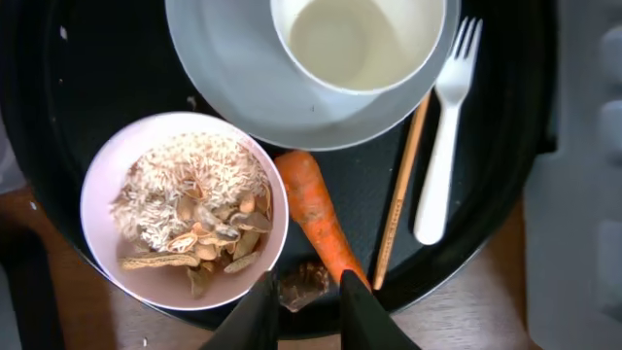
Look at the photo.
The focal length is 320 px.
Prompt: Looking at this photo, what's the depth of the surface at x=231, y=128? Roughly is fine.
Response: 182 mm

Prompt: At which pixel can you see a cream cup, and how far away, in mm?
Response: x=355, y=44, 222 mm

Prompt: Point to the fork, then give the depth in mm.
Response: x=442, y=146, 228 mm

Prompt: Point to the white-pink bowl.
Response: x=185, y=210

Prompt: Is a grey plate visible?
Response: yes

